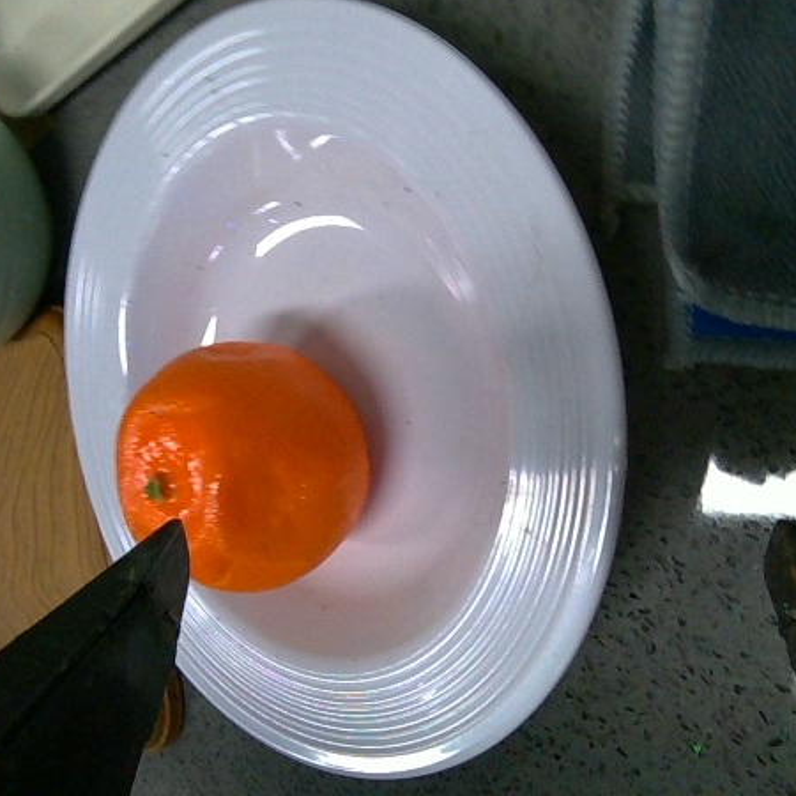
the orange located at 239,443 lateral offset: Left: 50 millimetres
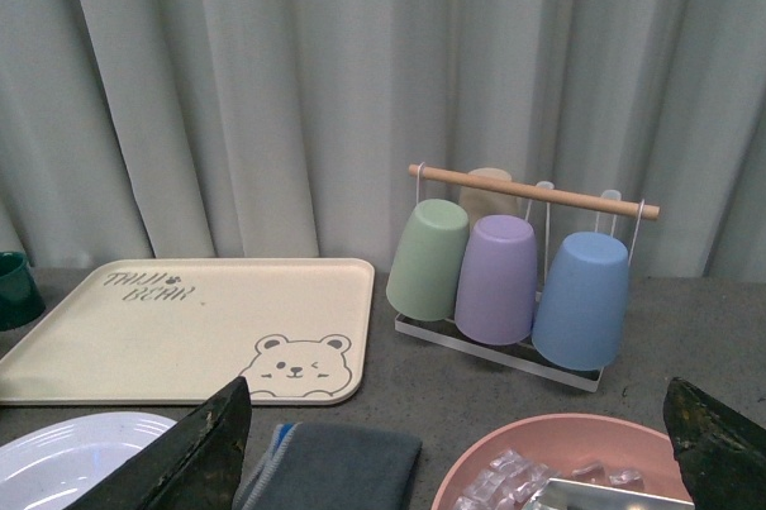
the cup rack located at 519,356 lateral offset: Right: 107 millimetres
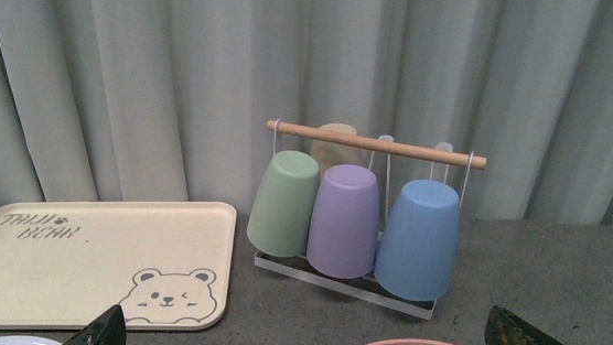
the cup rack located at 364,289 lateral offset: Right: 112 millimetres
